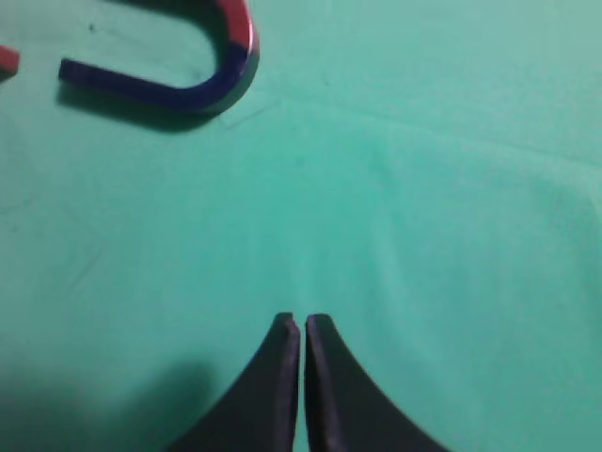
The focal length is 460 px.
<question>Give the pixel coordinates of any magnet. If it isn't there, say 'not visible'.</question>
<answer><179, 89></answer>
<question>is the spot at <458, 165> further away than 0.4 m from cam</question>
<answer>no</answer>
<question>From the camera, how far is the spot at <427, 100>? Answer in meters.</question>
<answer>Maybe 0.233 m.</answer>
